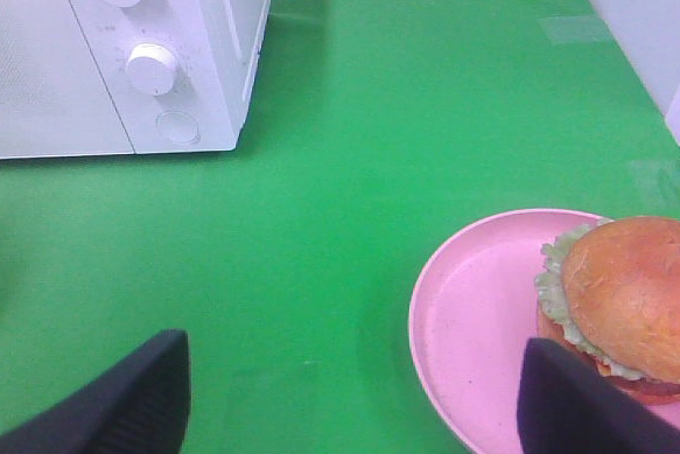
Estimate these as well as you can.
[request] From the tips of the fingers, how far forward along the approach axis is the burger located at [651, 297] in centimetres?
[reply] 15 centimetres
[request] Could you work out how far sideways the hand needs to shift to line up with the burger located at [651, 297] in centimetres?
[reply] Right by 14 centimetres
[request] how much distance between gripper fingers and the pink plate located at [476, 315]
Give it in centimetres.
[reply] 28 centimetres
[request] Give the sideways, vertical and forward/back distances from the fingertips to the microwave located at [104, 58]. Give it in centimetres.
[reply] Left by 19 centimetres, up by 3 centimetres, forward by 37 centimetres
